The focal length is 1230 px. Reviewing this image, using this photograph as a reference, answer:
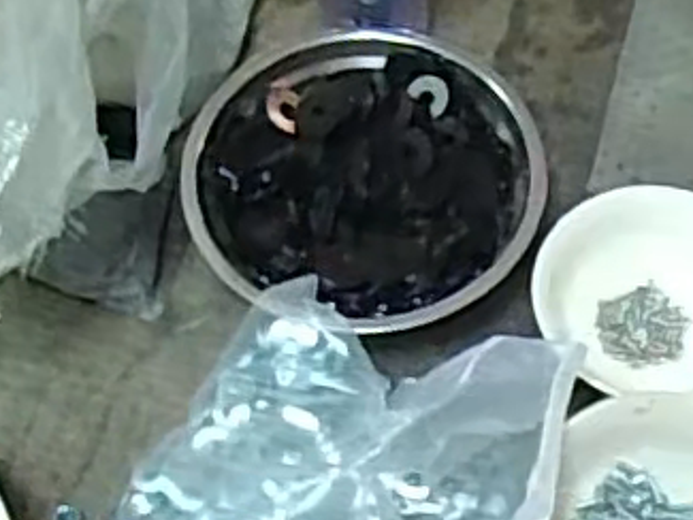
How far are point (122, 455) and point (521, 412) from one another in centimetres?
24.9

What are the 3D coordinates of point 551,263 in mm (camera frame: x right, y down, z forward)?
(119, 2, 712)

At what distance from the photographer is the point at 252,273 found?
71.6 cm

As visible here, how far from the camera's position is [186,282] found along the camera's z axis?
79.2 centimetres

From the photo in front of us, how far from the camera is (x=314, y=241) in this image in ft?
2.45

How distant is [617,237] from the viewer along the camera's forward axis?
72.8cm

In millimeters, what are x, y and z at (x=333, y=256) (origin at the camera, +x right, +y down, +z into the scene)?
(-7, -1, 746)

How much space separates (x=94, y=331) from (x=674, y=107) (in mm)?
409

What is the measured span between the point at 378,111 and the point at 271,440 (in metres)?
0.23

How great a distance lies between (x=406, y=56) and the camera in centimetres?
79.0

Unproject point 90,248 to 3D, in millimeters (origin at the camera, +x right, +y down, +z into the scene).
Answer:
(-155, -6, 773)

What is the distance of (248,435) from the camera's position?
0.67m

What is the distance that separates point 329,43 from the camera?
804 millimetres

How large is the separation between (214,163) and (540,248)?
20.9cm

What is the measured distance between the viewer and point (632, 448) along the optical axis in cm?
66.6

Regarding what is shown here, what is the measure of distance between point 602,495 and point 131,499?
25.8 centimetres

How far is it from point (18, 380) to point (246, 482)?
179 millimetres

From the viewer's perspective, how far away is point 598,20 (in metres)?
0.88
